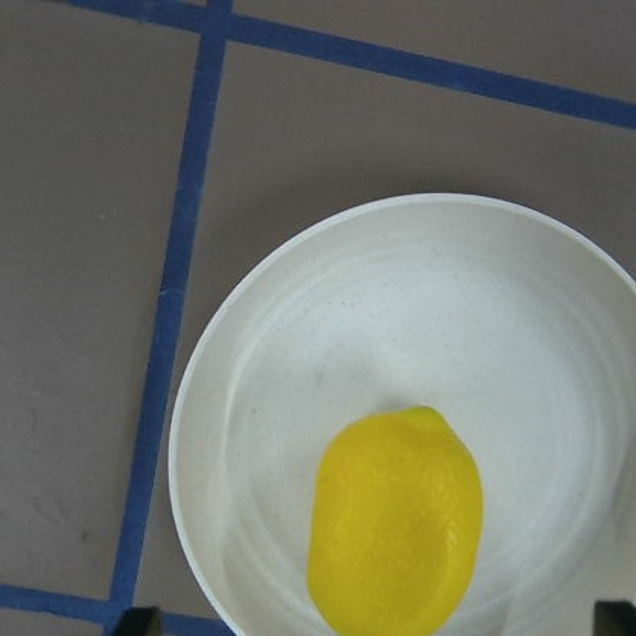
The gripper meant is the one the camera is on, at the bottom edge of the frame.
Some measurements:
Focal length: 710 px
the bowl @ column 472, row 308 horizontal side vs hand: Right
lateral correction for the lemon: Right by 1.4 centimeters
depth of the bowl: 28.0 centimeters
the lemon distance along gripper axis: 7.8 centimeters
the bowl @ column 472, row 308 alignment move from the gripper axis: Right by 4.8 centimeters, up by 6.7 centimeters
